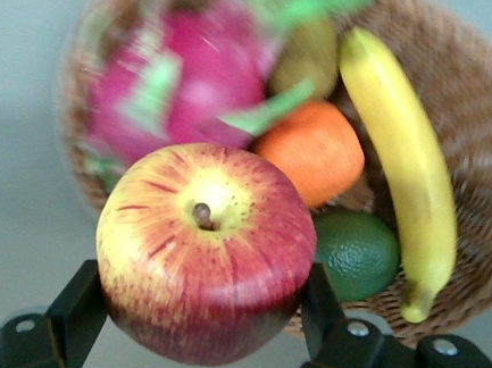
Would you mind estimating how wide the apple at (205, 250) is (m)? Best guess: 0.064 m.
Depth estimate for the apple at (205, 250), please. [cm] That's 12.3 cm.
